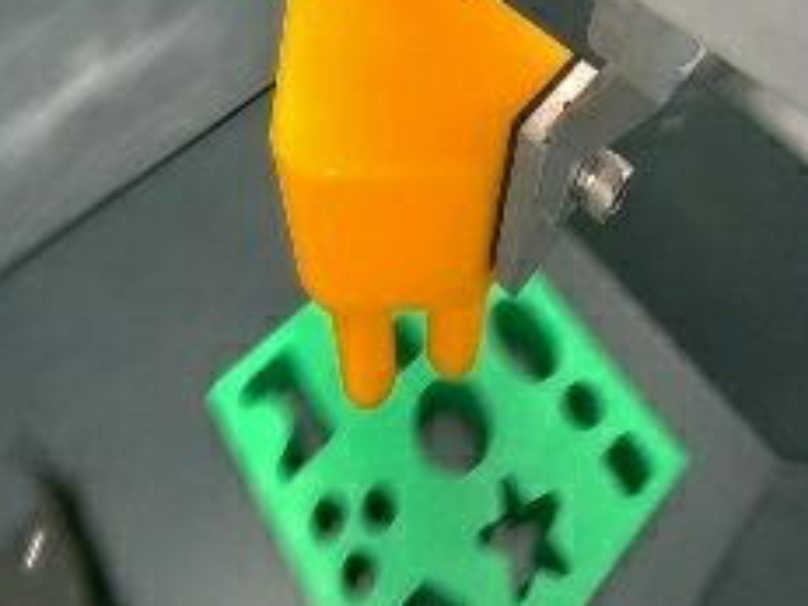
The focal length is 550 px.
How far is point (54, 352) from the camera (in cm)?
43.5
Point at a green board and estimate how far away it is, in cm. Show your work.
Location: (491, 506)
Endpoints: (305, 588), (599, 350)
Apparent span = √((599 - 305)² + (588 - 350)²) = 378 px
Physical span ≈ 23.0 cm
Depth = focal length · physical span / apparent span = 550 · 23.0 / 378 = 33.5 cm
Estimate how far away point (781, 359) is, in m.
0.380
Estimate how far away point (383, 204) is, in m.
0.119
